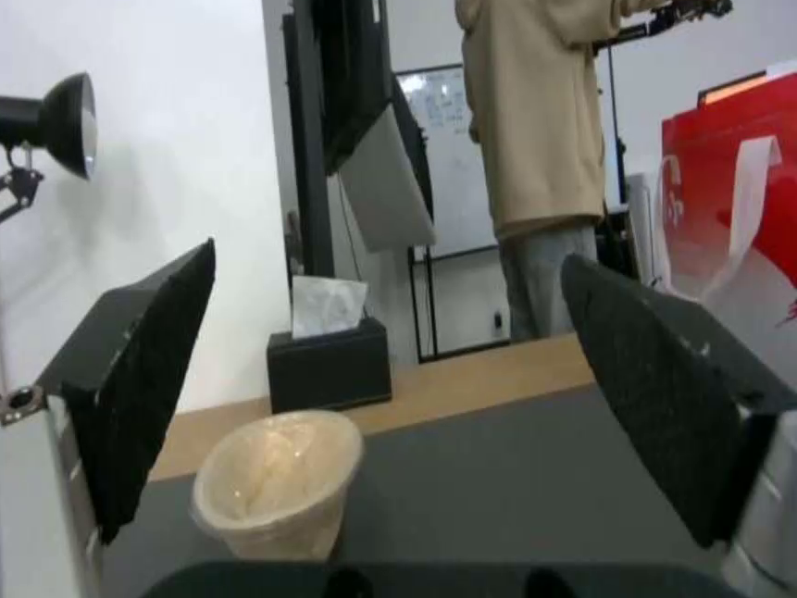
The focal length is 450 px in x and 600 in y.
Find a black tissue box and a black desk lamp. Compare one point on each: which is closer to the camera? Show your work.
Black tissue box: at (335, 372), depth ≈ 73.4 cm
Black desk lamp: at (57, 122), depth ≈ 65.1 cm
Comparison: 65.1 < 73.4
Answer: black desk lamp
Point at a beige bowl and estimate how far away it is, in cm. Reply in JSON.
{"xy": [270, 486], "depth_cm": 46.4}
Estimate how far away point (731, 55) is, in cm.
342.2
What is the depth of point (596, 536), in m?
0.379
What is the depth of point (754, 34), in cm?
343.2
